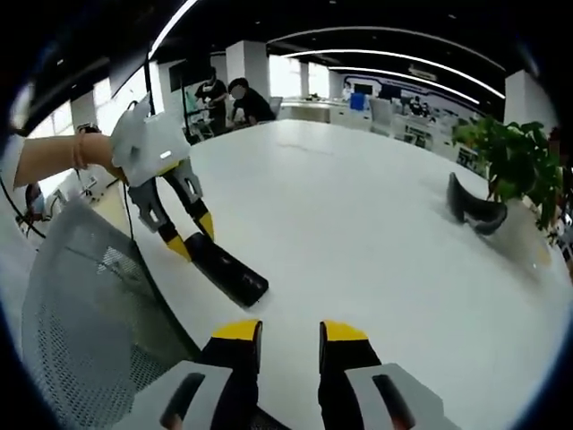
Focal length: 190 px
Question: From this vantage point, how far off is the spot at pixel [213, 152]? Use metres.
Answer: Around 0.65 m.

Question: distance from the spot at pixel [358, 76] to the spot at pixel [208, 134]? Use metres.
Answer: Around 4.87 m.

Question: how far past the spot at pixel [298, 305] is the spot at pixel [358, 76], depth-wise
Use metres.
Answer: Around 3.72 m.

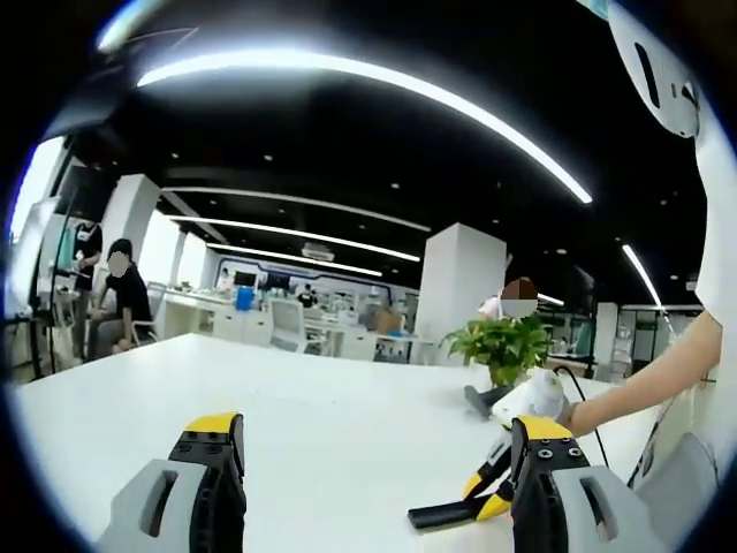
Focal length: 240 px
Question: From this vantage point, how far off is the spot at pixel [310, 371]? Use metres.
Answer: Around 0.84 m.

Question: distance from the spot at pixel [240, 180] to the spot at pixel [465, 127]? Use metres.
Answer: Around 2.93 m.

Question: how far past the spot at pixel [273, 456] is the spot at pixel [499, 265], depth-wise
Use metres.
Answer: Around 3.11 m.

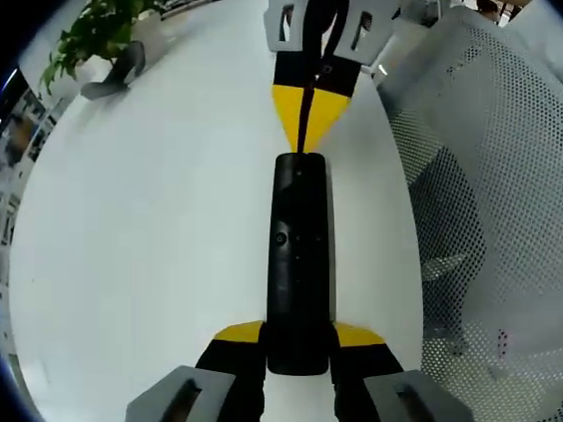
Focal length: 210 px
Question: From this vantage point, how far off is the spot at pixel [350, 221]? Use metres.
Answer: Around 0.15 m.

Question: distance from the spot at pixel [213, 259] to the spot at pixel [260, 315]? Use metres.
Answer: Around 0.05 m.

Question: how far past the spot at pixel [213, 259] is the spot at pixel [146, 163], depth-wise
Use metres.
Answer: Around 0.05 m.

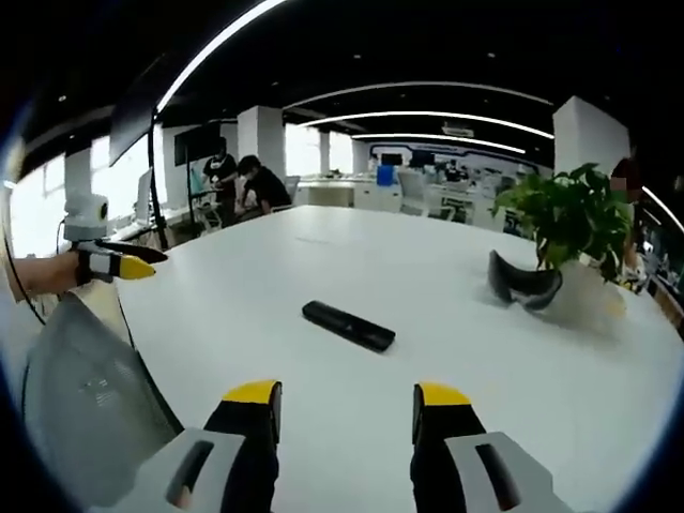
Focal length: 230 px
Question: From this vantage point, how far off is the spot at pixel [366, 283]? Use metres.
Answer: Around 0.45 m.

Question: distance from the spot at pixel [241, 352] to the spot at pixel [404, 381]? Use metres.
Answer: Around 0.22 m.

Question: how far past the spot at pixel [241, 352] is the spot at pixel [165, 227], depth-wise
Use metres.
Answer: Around 0.56 m.

